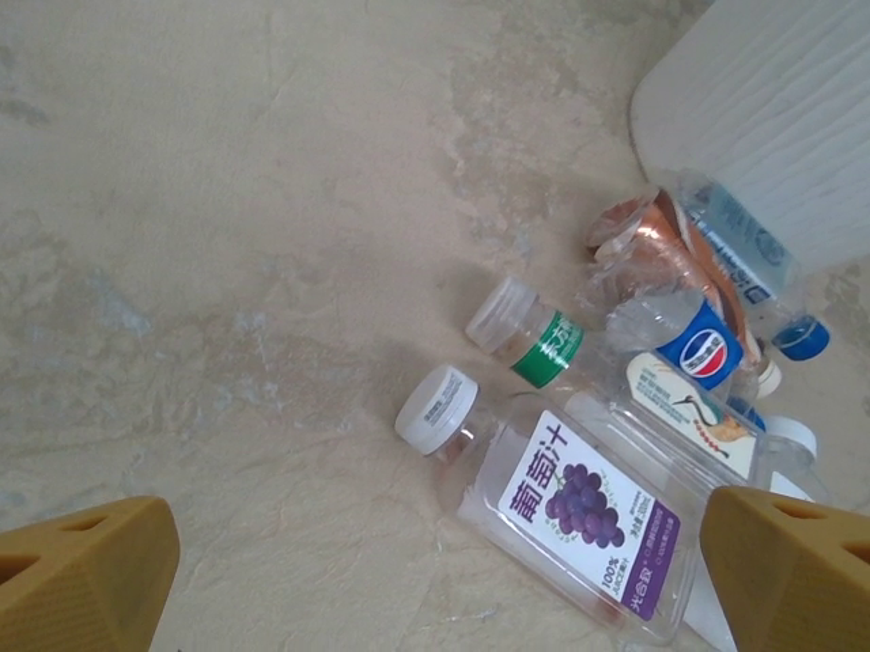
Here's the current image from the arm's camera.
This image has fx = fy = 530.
### Would the white-capped grape-juice bottle seen at (571, 515) remain out ahead of the end effector after it moves 40 millimeters forward?
[A] Yes
[B] No
[A] Yes

### Left or right of the claw is the white-capped grape-juice bottle seen at (571, 515)?
[A] right
[B] left
[A] right

